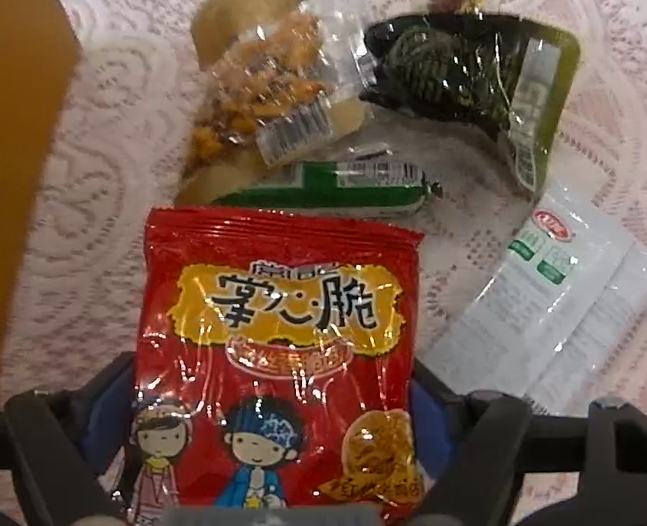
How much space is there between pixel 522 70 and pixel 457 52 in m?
0.03

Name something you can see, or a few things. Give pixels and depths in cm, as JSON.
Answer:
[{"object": "green roll", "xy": [339, 185], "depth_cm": 20.9}, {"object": "red crisp packet", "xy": [278, 357], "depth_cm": 12.8}, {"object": "nut bag", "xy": [271, 82], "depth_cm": 21.1}, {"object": "dark seaweed pouch", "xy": [469, 74], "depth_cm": 21.1}]

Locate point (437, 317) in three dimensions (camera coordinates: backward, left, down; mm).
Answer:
(-209, -42, 20)

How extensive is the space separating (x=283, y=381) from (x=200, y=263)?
0.04m

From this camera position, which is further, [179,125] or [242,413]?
[179,125]

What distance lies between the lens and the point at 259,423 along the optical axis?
11.9 centimetres

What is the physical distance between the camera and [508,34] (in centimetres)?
21.8

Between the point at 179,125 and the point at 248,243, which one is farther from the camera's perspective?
the point at 179,125

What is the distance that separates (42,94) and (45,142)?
24 millimetres

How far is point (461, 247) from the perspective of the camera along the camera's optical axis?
219mm

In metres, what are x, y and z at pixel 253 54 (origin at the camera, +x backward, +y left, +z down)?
(-0.222, 0.028, -0.084)

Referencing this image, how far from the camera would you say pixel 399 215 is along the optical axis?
0.22 m

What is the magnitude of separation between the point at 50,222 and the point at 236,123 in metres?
0.10

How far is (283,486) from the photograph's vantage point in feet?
0.37

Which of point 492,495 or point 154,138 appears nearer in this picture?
point 492,495

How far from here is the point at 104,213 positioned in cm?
23.9

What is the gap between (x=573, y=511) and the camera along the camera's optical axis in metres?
0.06

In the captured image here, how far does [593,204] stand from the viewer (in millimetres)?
222
